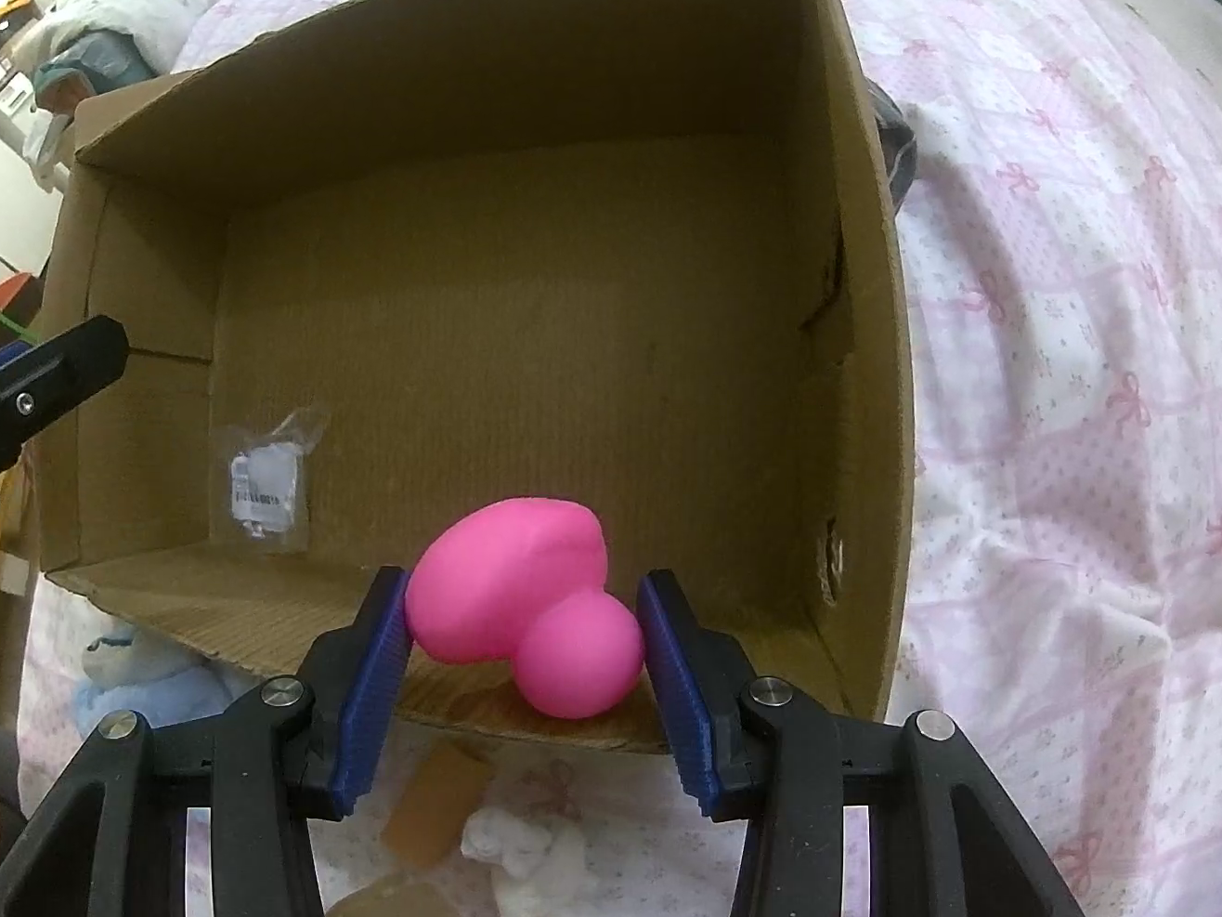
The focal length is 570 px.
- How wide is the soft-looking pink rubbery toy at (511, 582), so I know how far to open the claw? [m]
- 0.036 m
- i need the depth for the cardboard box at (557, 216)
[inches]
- 8.2 in
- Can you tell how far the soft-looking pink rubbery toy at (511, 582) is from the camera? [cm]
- 9.9 cm
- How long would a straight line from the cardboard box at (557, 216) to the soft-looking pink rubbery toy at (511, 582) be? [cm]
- 15.5 cm
